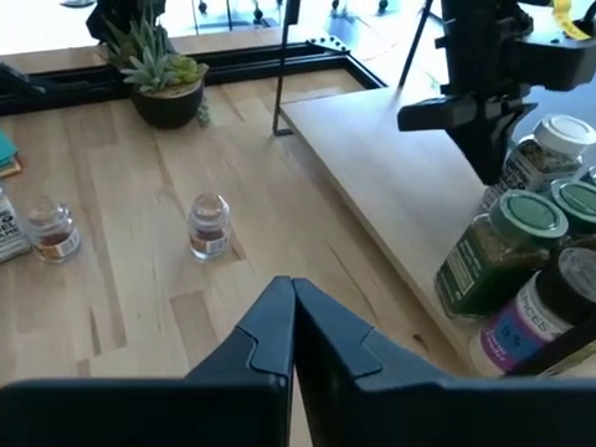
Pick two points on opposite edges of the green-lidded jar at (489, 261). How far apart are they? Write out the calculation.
Real size ≈ 11.1 cm
Edges: (444, 307), (550, 201)
Apparent size = √((550 - 444)² + (307 - 201)²) = 150 px
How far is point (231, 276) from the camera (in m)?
0.396
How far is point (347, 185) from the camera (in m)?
0.433
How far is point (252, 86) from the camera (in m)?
0.648
